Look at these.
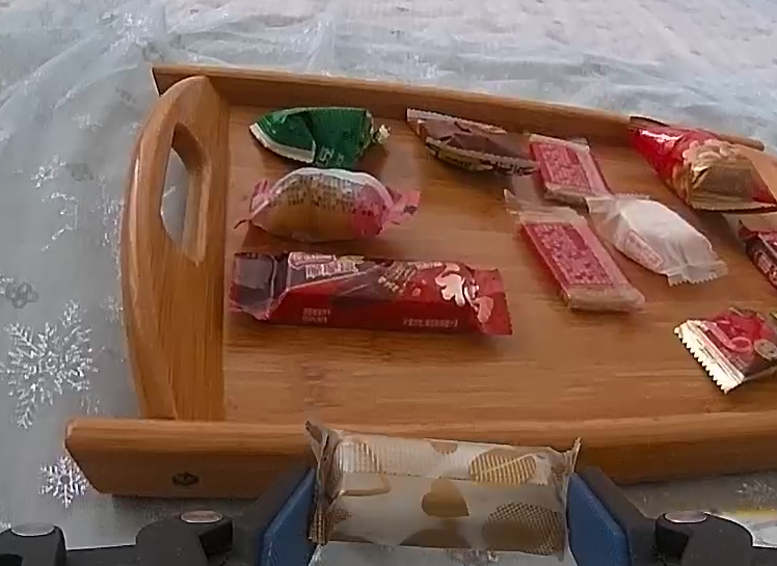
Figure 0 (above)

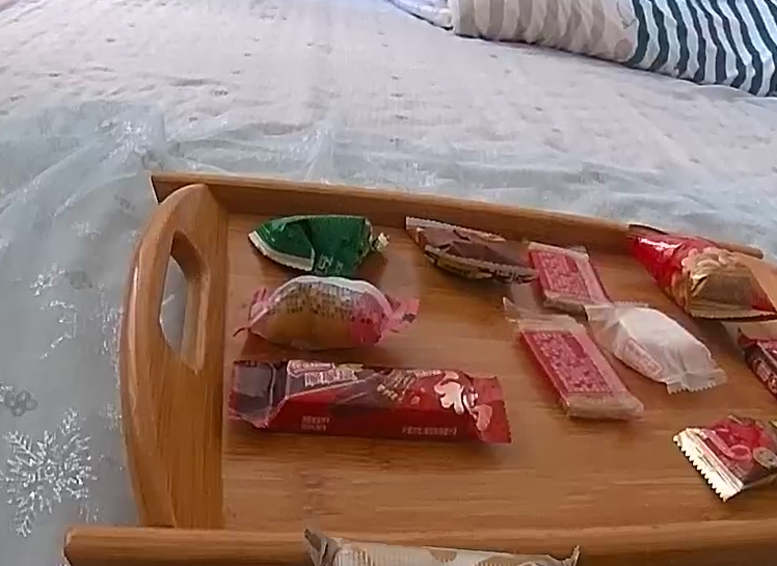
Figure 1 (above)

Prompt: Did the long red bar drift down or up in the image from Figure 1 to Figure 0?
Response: up

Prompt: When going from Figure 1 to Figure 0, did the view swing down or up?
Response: down

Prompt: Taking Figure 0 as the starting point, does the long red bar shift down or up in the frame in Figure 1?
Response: down

